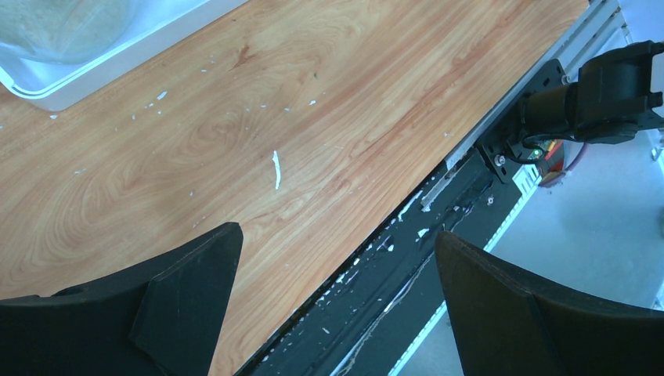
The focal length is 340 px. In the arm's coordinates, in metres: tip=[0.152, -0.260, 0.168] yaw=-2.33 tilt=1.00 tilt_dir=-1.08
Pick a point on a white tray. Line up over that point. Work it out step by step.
White tray: pixel (52, 85)
Spot straight below the gripper: (257, 219)
Offset right in the image ≈ -0.134 m
Offset up in the image ≈ 0.081 m
Image right, in the arm's axes = (cos(yaw), sin(yaw)) = (cos(-2.33), sin(-2.33)) = (-0.688, -0.725)
Image up, in the arm's axes = (-sin(yaw), cos(yaw)) = (0.725, -0.688)
Move = offset right * image right + offset up * image up = -0.134 * (-0.688, -0.725) + 0.081 * (0.725, -0.688) = (0.151, 0.041) m
Target = tip + move = (0.152, -0.260) + (0.151, 0.041) = (0.303, -0.219) m
Length of the move = sqrt(0.151^2 + 0.041^2) = 0.156 m
Lined up before the move (within 0.02 m)? 0.156 >= 0.02, so no
